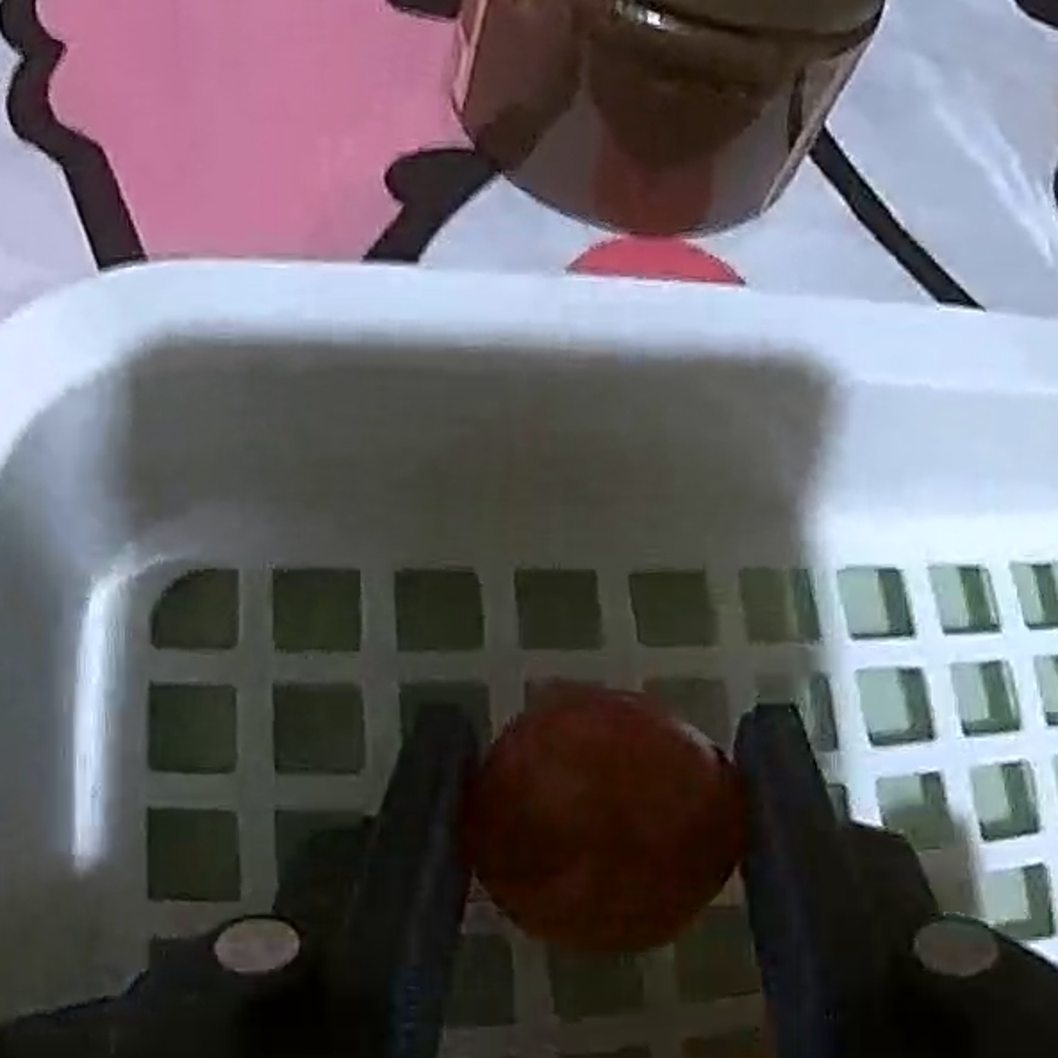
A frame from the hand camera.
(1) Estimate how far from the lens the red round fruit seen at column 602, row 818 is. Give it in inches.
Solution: The camera is 4.1 inches from the red round fruit seen at column 602, row 818.
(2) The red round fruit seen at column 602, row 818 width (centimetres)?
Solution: 2.7 centimetres wide.
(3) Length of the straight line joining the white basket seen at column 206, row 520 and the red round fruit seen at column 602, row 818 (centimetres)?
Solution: approx 6.5 centimetres
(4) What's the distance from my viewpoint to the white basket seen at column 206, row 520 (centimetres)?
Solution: 13.4 centimetres from the camera.
